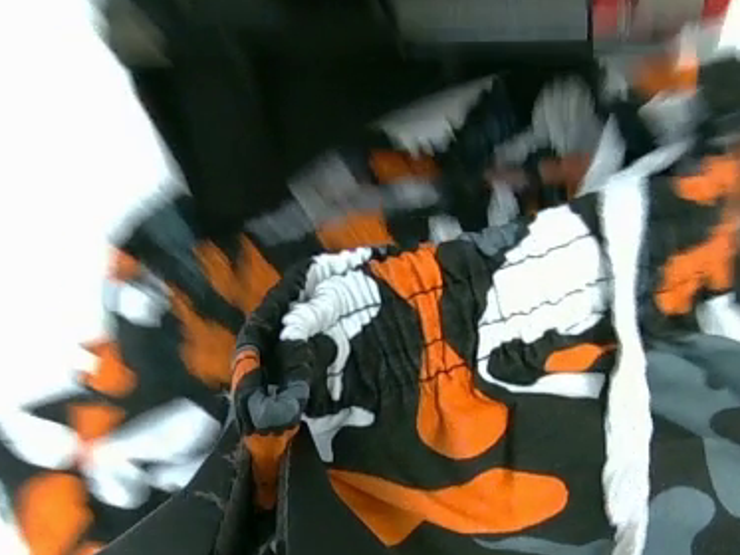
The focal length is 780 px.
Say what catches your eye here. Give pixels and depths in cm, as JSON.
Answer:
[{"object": "waistband", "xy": [334, 343], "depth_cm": 14.6}, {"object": "white drawstring", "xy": [621, 363], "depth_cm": 17.4}]

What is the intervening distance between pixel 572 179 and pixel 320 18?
0.354 feet

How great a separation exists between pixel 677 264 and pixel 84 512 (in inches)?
6.63

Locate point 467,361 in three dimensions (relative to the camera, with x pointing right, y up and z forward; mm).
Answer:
(19, -17, 160)

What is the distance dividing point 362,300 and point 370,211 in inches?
2.65

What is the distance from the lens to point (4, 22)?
0.208 meters

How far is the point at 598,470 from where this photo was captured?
0.557ft

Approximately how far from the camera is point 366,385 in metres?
0.149

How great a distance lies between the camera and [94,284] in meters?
0.223

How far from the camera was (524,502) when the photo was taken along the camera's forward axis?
164 millimetres

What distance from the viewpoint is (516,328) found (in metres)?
0.165

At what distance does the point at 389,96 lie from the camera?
169 millimetres

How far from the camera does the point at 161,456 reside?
20.9 cm

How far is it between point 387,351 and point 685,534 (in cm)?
8.2

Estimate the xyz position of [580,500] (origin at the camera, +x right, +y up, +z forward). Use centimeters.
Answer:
(4.4, -4.7, 16.8)

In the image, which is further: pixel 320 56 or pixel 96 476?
pixel 96 476

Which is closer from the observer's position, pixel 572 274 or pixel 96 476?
pixel 572 274
